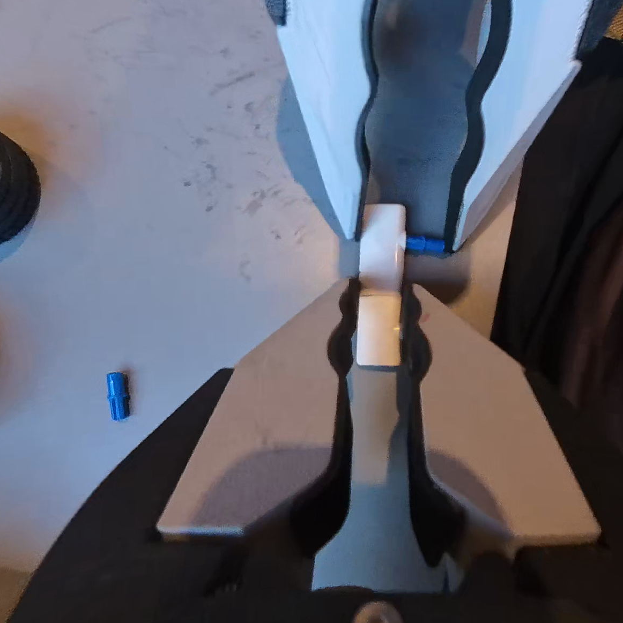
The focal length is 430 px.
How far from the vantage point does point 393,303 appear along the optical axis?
0.473ft

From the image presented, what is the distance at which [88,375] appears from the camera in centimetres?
16.3

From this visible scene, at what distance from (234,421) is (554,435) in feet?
0.196

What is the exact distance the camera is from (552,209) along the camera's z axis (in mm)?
251

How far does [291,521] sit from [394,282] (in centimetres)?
9.6

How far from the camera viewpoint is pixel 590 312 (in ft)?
0.665

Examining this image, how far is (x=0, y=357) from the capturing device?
168 millimetres

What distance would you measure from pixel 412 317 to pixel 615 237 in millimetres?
167

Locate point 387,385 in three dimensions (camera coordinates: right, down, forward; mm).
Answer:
(29, 27, 149)

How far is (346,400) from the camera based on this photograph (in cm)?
9.0

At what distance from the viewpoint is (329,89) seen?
0.387 ft

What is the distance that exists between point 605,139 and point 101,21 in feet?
0.877

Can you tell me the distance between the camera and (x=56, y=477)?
16.0cm

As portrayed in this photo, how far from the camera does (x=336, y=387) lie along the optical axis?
0.090m

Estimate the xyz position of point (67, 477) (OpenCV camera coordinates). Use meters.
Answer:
(-0.079, 0.057, 0.159)

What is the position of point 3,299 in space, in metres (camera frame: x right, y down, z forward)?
(-0.102, -0.003, 0.170)

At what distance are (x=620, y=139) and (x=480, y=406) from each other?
0.252 metres
